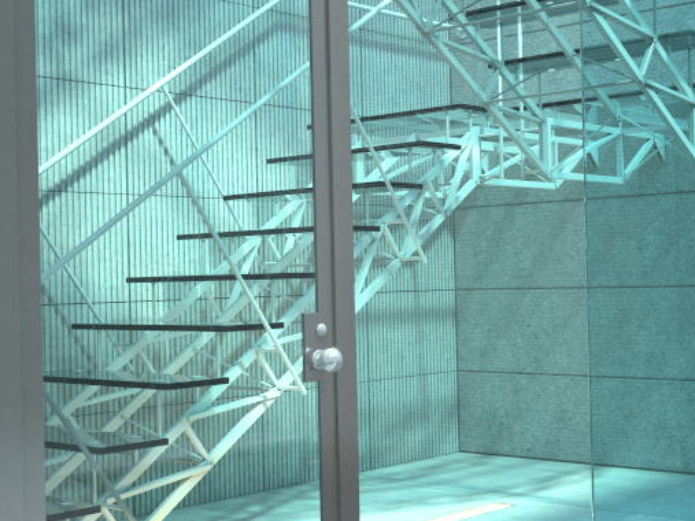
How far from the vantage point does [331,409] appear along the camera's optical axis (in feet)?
8.46

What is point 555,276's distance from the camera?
10.5 feet

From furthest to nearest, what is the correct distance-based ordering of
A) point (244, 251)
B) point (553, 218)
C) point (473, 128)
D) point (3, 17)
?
point (553, 218), point (473, 128), point (244, 251), point (3, 17)

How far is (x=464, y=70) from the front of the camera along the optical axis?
2941 millimetres

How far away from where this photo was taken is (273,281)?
2.47 m

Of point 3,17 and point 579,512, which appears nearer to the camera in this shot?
point 3,17

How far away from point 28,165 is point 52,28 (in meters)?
0.24

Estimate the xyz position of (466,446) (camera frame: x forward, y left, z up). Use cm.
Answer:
(291, -29, -45)

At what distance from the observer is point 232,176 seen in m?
2.40

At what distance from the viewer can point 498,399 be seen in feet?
9.86

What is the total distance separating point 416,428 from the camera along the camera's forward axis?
109 inches

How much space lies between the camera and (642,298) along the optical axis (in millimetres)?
3197

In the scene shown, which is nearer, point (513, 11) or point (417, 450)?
point (417, 450)

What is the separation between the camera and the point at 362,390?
265 cm

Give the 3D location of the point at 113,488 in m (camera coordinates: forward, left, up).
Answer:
(2.18, 0.41, -0.41)

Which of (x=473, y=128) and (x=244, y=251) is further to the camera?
(x=473, y=128)

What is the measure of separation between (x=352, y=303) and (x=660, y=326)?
0.98 meters

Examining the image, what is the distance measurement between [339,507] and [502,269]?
0.79 meters

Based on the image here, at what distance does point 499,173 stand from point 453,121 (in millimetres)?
216

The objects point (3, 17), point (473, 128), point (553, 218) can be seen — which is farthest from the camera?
point (553, 218)

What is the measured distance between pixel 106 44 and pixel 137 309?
0.48 m

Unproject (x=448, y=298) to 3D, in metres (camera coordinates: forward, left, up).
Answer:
(2.88, -0.24, -0.09)

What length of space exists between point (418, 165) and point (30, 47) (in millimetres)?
1014
